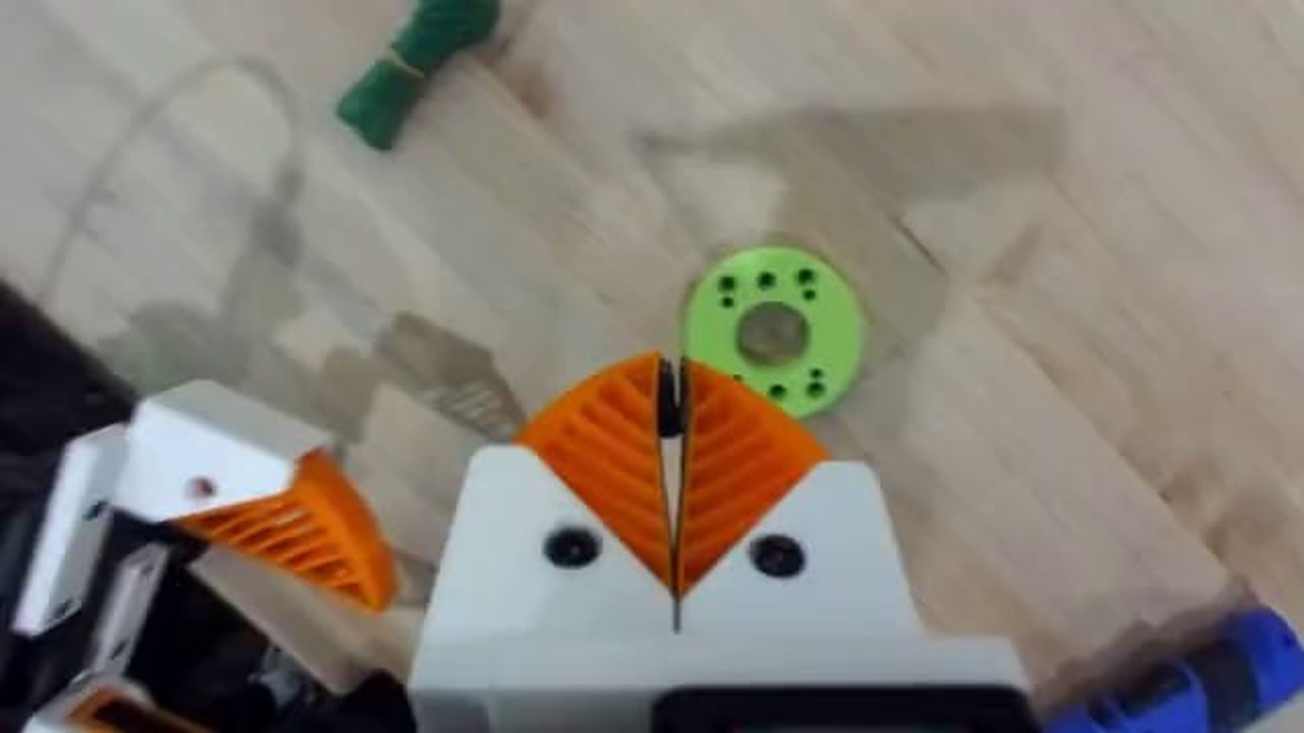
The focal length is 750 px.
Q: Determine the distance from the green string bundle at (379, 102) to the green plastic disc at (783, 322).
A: Approx. 227 millimetres.
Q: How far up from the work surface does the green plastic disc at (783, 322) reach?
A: Approx. 20 millimetres.
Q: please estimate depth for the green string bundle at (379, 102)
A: Approx. 362 millimetres.
